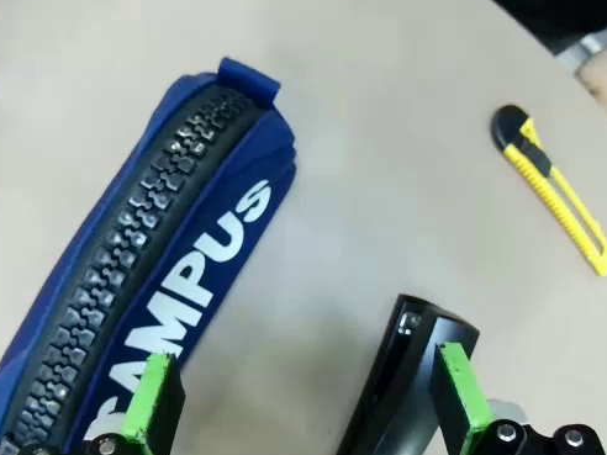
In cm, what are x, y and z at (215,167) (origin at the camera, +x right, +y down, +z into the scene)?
(-3.3, -2.3, 16.7)

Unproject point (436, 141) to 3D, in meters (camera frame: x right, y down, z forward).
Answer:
(0.085, -0.056, 0.278)

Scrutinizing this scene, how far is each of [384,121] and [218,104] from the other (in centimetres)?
12.9

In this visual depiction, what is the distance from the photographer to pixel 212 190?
17.8cm

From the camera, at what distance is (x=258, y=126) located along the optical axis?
0.608 ft

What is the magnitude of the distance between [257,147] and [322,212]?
3.16 inches

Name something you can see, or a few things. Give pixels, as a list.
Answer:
- navy zip pouch (149, 299)

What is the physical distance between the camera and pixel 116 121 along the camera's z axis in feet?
0.804

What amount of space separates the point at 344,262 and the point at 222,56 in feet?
0.478

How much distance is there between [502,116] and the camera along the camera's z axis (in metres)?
0.282

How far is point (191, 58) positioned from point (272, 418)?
0.719 feet

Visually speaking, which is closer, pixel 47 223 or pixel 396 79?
pixel 47 223

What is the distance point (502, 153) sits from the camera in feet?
0.934

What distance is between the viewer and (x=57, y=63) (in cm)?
24.3

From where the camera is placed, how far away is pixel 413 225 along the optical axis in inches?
10.51

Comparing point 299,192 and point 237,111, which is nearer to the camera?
point 237,111

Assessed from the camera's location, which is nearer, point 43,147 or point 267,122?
point 267,122

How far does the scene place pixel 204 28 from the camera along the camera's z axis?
0.262 metres
